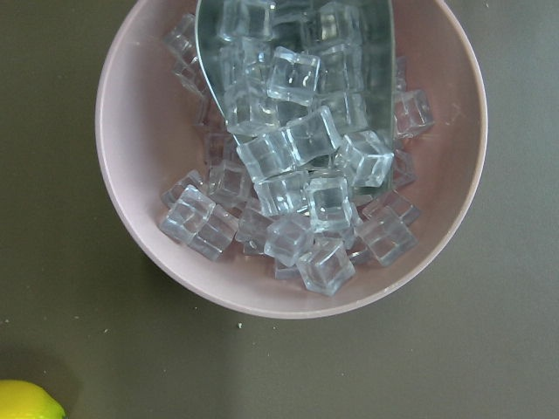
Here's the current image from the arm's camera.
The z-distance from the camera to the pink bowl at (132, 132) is 229 mm.
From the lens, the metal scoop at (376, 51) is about 210 mm away.
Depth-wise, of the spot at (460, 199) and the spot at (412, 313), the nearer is the spot at (460, 199).
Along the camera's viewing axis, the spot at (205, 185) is 255 mm out.
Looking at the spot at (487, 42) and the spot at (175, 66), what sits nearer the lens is the spot at (175, 66).
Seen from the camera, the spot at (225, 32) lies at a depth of 217 mm.
